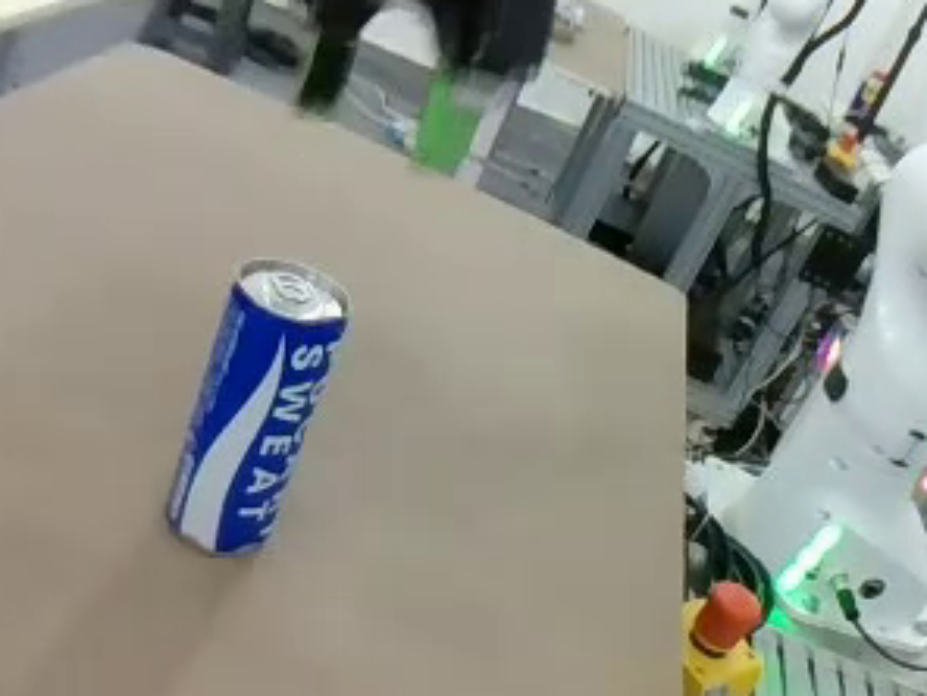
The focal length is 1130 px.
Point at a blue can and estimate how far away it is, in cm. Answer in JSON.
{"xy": [286, 318], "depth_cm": 46.0}
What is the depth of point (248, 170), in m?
0.872
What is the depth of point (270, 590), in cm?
52.0
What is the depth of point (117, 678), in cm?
43.9
